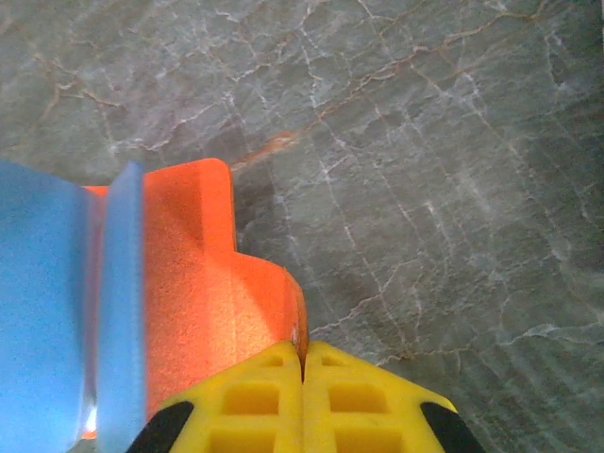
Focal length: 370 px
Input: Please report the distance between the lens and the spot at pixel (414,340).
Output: Looks like 11.1 centimetres.
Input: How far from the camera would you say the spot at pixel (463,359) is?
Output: Around 10.5 centimetres.
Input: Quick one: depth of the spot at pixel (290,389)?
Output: Around 6.8 centimetres.
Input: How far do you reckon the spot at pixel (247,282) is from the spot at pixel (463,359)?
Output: Roughly 6.7 centimetres.
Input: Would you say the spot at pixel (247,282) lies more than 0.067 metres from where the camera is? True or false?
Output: true
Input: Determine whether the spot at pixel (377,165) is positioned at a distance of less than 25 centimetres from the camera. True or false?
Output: true
